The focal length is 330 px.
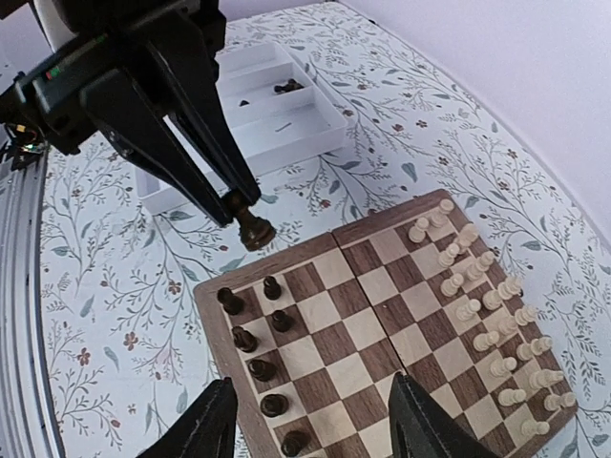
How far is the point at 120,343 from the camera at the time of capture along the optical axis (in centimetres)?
27.9

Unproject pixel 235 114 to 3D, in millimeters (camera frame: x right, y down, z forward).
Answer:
(-96, -152, 414)

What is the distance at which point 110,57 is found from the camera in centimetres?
9.6

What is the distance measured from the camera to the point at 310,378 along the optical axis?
244 mm

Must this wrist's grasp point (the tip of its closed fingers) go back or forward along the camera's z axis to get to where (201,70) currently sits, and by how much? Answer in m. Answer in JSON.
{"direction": "forward", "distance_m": 0.018}

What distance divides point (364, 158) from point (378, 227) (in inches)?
4.69

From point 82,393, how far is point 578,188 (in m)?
0.692

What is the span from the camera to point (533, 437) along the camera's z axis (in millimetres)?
199

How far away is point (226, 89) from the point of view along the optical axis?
0.462 m

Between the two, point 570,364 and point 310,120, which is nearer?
point 570,364

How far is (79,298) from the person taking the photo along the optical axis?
11.92 inches

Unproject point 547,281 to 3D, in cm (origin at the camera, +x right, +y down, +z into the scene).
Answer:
(27.9, 6.4, 30.3)

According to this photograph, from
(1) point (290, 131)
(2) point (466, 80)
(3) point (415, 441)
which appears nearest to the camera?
(3) point (415, 441)

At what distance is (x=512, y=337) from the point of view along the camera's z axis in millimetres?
252

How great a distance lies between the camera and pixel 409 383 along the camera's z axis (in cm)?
8.4

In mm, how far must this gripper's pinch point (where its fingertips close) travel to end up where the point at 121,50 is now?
140

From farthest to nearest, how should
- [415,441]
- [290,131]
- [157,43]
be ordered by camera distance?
[290,131]
[157,43]
[415,441]

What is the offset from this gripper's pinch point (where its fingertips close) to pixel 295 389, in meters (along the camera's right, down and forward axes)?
(-0.011, 0.078, 0.146)

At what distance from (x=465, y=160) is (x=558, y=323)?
241 millimetres

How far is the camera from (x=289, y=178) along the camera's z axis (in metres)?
0.382

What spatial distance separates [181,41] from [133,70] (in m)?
0.022

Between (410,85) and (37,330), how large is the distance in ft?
2.094

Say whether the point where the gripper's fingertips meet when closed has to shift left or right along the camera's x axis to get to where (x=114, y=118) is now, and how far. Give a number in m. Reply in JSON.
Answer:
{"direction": "left", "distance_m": 0.072}

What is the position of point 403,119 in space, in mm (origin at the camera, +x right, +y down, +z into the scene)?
(139, -154, 439)

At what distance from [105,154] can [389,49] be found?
537 millimetres

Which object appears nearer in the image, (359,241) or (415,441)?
(415,441)

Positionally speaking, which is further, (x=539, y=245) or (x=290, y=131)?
(x=290, y=131)
